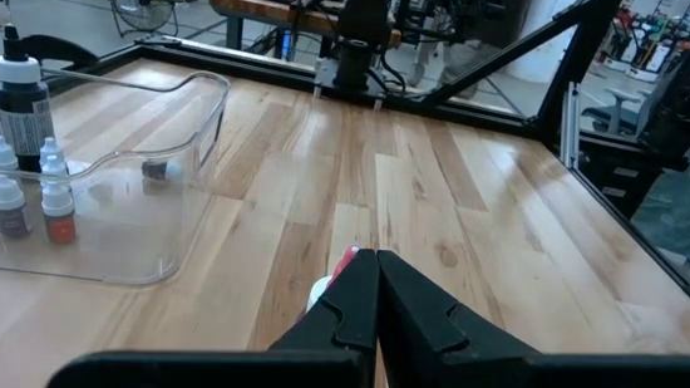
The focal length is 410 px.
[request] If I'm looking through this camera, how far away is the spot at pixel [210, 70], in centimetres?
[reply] Approximately 72.0 centimetres.
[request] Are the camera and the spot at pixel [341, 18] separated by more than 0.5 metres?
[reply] Yes.
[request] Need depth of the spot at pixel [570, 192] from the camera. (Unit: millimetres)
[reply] Approximately 571 millimetres.
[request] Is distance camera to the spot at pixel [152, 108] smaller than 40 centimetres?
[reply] No.
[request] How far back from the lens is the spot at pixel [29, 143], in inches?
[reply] Approximately 13.0 inches.
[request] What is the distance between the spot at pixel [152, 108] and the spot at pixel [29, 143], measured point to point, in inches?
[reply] Approximately 8.5 inches.
